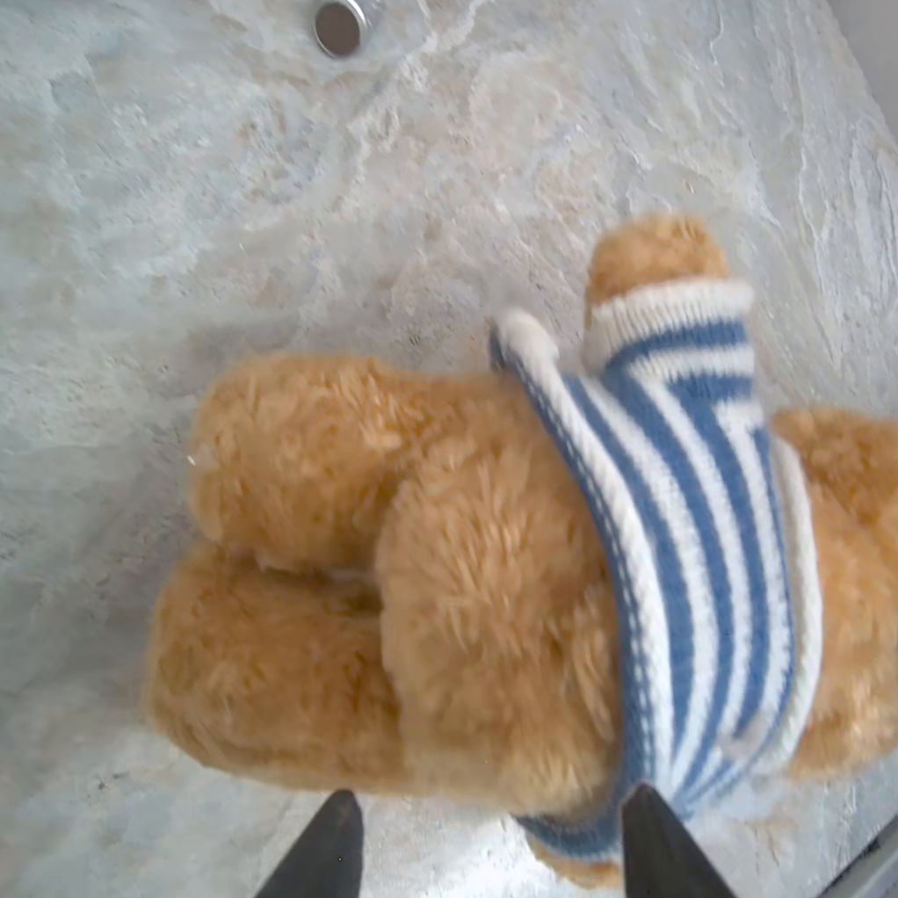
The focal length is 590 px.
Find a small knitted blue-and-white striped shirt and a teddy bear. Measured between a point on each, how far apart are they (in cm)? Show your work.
Small knitted blue-and-white striped shirt: pixel (692, 481), depth ≈ 14.0 cm
Teddy bear: pixel (529, 588), depth ≈ 13.0 cm
Difference across the image ≈ 4.5 cm
Depth difference = 14.0 - 13.0 = 1.0 cm
Straight-line distance = √(difference across the image² + depth difference²) = √(4.5² + 1.0²) = 4.6 cm
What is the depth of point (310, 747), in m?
0.15
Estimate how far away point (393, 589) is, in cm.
13.7
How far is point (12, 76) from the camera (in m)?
0.25
